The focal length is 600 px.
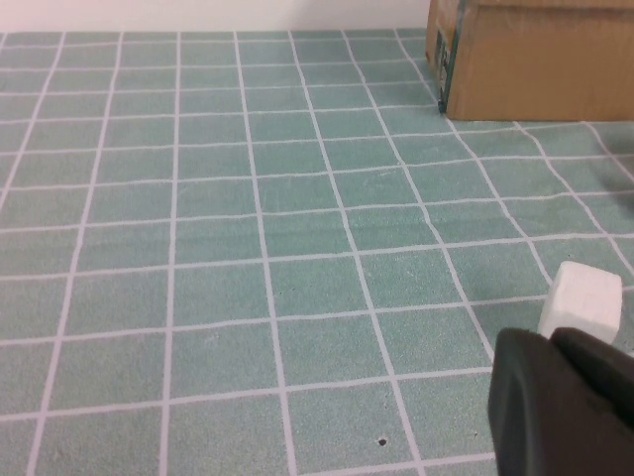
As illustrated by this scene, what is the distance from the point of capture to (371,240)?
0.337 meters

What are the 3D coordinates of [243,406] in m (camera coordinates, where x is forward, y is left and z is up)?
(0.253, 0.030, -0.065)

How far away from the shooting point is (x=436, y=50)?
0.474 meters

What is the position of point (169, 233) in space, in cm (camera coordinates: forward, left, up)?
(33.6, 8.0, 1.0)

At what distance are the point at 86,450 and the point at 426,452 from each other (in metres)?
0.133

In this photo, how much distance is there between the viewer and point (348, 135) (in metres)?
0.422

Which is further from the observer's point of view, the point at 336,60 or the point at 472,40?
the point at 336,60

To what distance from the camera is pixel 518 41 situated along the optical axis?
39.7cm

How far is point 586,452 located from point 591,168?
0.369 m

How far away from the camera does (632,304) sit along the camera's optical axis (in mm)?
305

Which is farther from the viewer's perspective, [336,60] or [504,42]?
[336,60]

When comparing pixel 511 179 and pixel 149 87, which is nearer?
pixel 511 179

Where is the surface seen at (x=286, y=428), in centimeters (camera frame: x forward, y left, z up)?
(24.6, 1.1, -7.2)

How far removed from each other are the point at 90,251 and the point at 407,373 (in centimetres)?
17.9

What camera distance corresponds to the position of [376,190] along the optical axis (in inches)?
14.67

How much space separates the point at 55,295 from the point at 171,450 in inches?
4.33

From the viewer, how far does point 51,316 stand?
288mm

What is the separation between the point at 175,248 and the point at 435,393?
157 mm

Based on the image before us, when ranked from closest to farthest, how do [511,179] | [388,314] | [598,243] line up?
[388,314], [598,243], [511,179]

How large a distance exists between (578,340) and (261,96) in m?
0.393

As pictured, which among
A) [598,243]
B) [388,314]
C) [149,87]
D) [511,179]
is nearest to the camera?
[388,314]

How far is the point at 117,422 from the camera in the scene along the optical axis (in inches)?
9.69

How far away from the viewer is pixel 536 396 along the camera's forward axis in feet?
0.274
